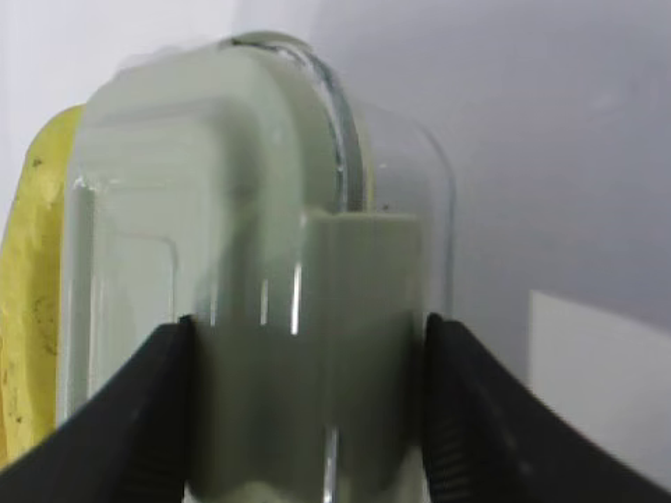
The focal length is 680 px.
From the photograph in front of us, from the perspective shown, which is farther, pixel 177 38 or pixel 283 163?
pixel 177 38

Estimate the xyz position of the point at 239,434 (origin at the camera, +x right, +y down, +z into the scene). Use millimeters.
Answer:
(-15, 28, 107)

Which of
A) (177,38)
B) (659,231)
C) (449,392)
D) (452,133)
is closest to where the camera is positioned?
(449,392)

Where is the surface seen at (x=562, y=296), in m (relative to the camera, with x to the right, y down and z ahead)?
(0.045, 0.009, 0.137)

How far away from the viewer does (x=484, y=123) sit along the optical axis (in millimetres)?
148

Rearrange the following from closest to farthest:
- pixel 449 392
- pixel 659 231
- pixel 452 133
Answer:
pixel 449 392 → pixel 659 231 → pixel 452 133

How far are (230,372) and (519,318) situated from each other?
6.6 cm

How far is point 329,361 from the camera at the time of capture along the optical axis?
10.0 cm

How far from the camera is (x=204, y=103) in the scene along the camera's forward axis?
116 millimetres

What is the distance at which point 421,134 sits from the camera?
0.525 feet

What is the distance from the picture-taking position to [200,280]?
0.113 m

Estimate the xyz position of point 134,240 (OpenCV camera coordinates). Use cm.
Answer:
(-4.0, -0.2, 13.5)

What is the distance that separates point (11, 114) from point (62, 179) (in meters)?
0.141

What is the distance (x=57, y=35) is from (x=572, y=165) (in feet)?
0.847

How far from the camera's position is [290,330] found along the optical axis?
0.333 feet

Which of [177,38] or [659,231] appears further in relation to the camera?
[177,38]

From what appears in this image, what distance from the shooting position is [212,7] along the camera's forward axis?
0.220 metres

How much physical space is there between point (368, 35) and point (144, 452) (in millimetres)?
122

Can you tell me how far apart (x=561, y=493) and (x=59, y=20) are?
12.08 inches

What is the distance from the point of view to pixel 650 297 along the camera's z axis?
0.126 meters

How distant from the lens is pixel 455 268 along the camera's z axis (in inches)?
6.10

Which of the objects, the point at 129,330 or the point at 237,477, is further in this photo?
the point at 129,330

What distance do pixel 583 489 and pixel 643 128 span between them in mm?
77
